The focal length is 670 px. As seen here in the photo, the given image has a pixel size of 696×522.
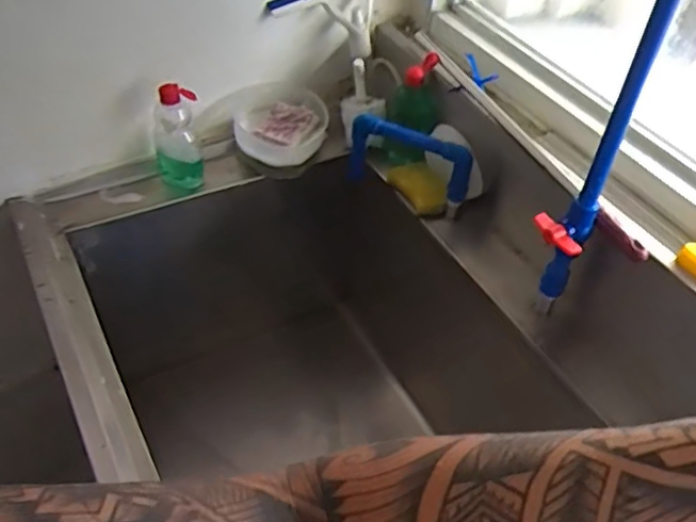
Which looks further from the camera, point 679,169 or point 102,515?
point 679,169

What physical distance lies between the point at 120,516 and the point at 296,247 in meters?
0.854

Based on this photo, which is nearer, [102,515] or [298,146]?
[102,515]

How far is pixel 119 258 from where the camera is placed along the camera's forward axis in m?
0.957

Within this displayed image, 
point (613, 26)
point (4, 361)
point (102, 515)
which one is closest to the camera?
point (102, 515)

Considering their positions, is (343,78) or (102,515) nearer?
(102,515)

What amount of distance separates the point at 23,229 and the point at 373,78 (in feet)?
1.852

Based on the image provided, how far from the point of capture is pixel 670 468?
0.881 feet

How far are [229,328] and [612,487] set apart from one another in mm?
956

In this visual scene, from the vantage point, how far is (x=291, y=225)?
1083mm

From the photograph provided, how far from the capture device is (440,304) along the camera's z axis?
1.243m

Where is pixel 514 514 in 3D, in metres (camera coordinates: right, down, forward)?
(0.071, 0.108, 0.285)

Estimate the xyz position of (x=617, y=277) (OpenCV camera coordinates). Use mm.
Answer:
(336, 21, 835)

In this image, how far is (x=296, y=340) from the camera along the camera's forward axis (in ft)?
4.068

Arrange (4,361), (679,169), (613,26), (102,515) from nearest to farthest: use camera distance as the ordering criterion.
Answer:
1. (102,515)
2. (679,169)
3. (4,361)
4. (613,26)

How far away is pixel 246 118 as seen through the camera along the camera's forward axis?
3.389 ft

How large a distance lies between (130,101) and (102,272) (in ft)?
0.802

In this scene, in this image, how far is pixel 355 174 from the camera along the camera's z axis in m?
1.026

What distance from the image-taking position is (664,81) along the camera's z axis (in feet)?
4.102

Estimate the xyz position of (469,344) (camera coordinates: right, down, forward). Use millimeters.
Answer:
(233, 160, 1287)

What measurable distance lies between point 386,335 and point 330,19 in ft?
1.913

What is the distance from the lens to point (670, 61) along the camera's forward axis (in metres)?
1.235

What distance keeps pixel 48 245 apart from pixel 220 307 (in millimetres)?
349
